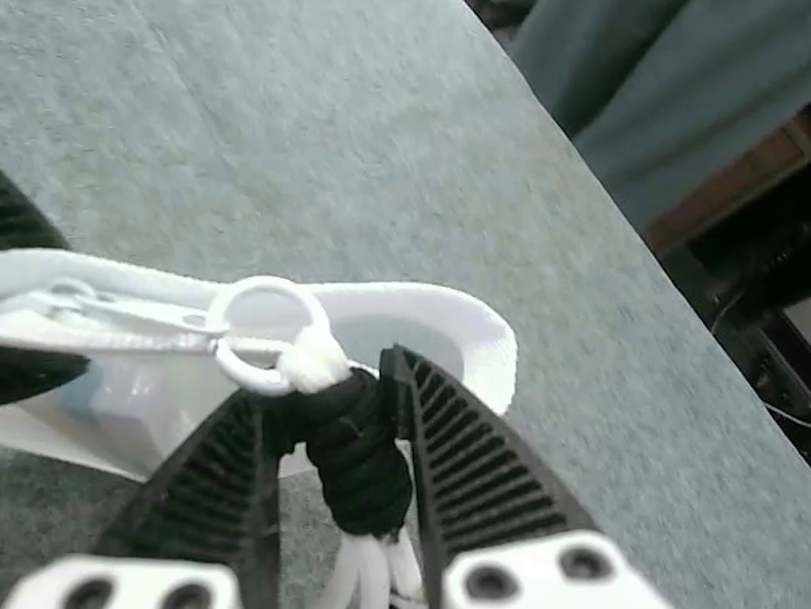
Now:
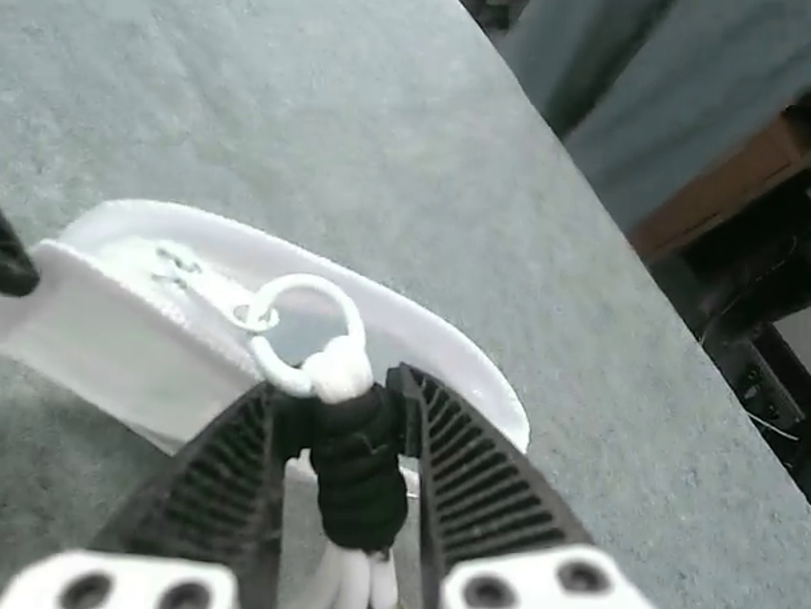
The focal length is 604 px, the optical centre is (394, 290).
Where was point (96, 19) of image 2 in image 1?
[91, 35]
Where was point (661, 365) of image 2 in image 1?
[681, 368]
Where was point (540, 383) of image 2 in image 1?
[558, 392]
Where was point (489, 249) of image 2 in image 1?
[501, 256]
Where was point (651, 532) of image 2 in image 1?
[679, 542]
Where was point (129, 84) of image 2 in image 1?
[128, 101]
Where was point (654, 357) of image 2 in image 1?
[674, 360]
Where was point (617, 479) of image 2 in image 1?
[641, 488]
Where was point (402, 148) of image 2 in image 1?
[409, 155]
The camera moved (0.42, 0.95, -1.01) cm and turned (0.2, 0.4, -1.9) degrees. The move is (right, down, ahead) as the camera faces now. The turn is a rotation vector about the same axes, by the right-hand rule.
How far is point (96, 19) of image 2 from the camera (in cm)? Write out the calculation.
Same point in image 1: (91, 35)
Lens distortion: small
With the camera's turn undone = (91, 35) rotated by (-0.2, -0.4, 1.9) degrees = (95, 27)
Shift in y = 27 - 19 = 8 px, too small to triangulate
Depth by eye ~ 39.1 cm
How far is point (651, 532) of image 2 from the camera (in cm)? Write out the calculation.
Same point in image 1: (679, 542)
Lens distortion: small
With the camera's turn undone = (679, 542) rotated by (-0.2, -0.4, 1.9) degrees = (666, 553)
Shift in y = 553 - 532 = 21 px
Pixels from centre = 553 - 290 = 263 px
Depth = (focal length * move down - pixels from centre * move ahead) / shift = (604 * 0.95 - 263 * (-1.01)) / 21 = (573.8 - (-265.63)) / 21 = 839.43 / 21 = 40.0 cm
